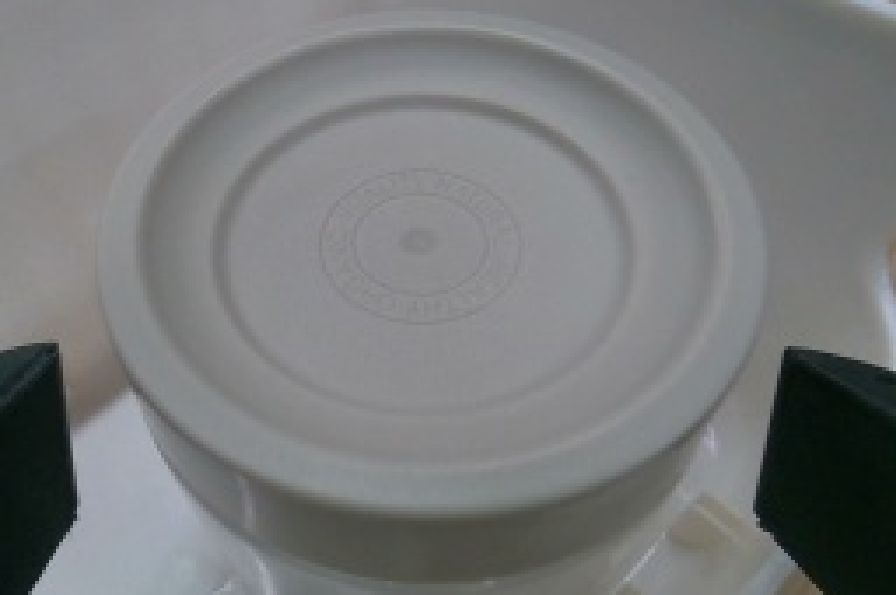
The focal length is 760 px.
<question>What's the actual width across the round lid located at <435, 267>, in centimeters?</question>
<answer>It's about 7.5 cm across.</answer>
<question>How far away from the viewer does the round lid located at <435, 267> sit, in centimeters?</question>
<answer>Its depth is about 9.3 cm.</answer>
